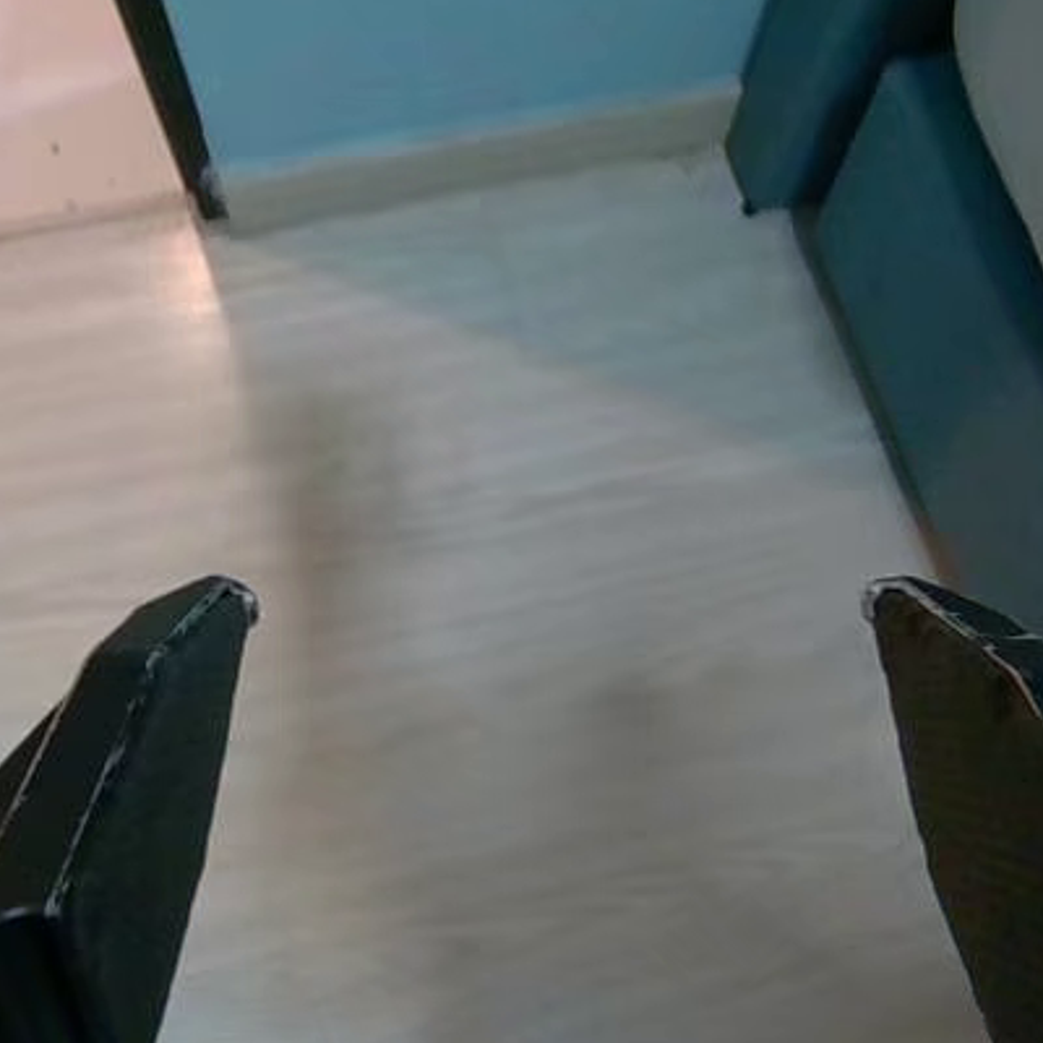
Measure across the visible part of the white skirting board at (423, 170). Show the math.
Actual span ≈ 41.1 cm
Endpoints: (226, 206), (732, 115)
Span in the image = √((732 − 226)² + (206 − 115)²) = 514 px
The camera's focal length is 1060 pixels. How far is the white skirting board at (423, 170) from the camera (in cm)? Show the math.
Distance from the camera = focal length × actual span / span in the image = 1060 × 41.1 / 514 = 84.8 cm
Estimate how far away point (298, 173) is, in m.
0.821
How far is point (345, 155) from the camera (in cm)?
81.2
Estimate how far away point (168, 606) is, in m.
0.099
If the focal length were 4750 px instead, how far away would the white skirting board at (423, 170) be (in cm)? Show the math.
Distance from the camera = focal length × actual span / span in the image = 4750 × 41.1 / 514 = 379.8 cm
